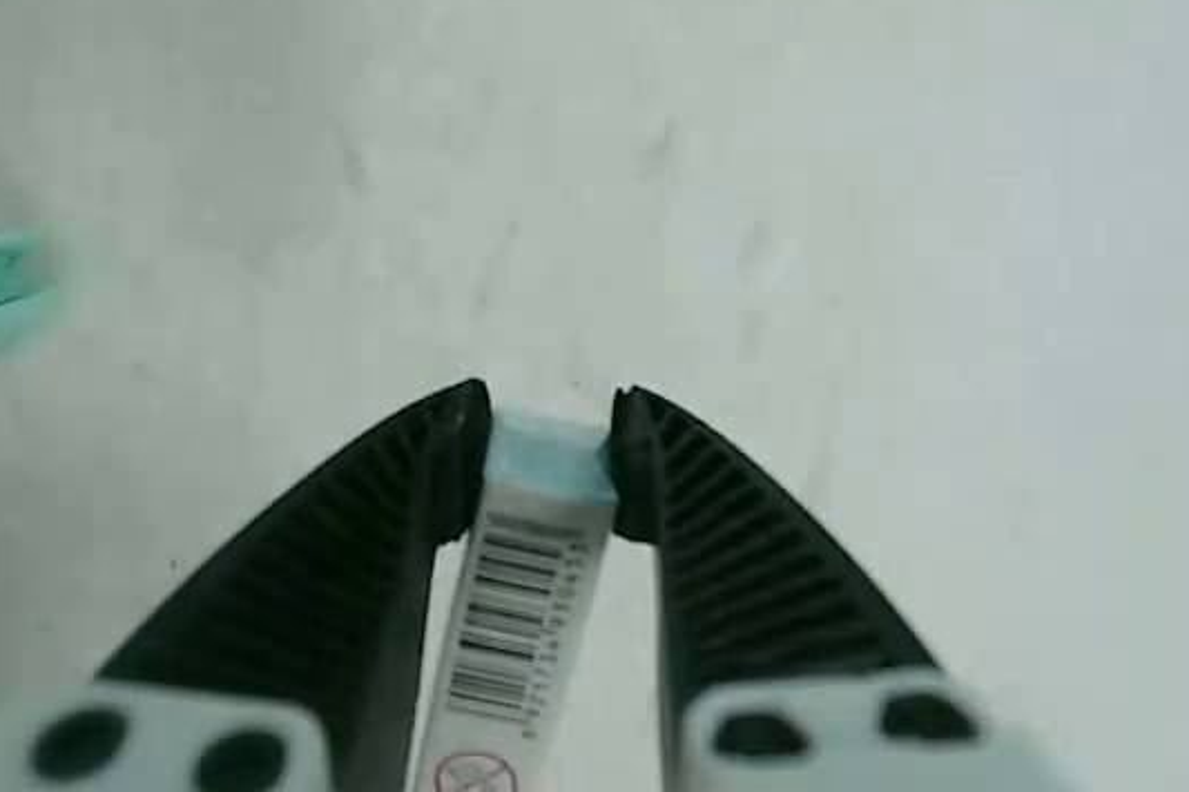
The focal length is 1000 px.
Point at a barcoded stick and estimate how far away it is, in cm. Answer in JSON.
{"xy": [518, 578], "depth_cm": 12.9}
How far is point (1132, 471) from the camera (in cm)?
27.8
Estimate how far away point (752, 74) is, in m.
0.249
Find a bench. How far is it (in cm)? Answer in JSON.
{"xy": [781, 14], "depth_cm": 24.6}
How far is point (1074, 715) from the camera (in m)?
0.292
